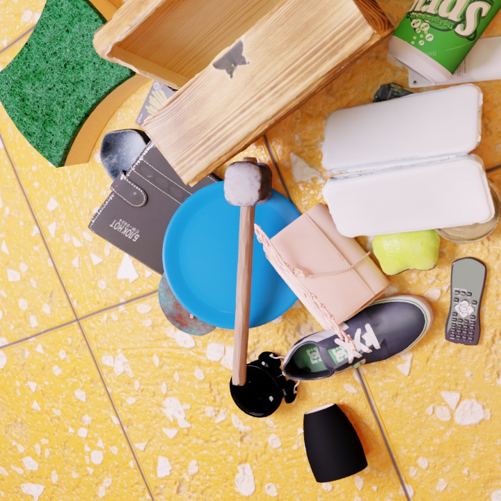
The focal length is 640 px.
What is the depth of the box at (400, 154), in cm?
80.0
